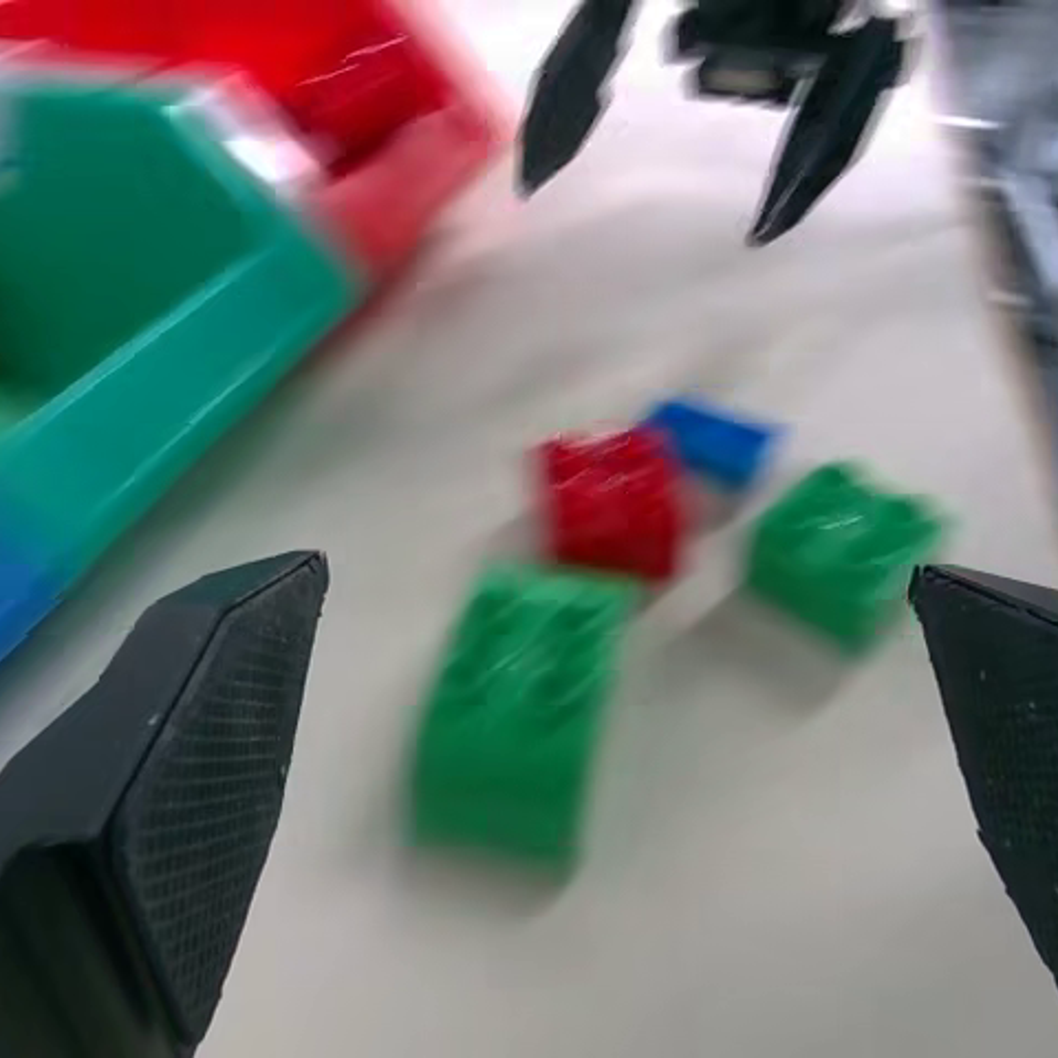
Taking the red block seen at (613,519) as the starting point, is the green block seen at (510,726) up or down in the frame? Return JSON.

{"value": "down"}

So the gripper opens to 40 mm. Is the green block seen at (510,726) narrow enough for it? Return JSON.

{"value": true}

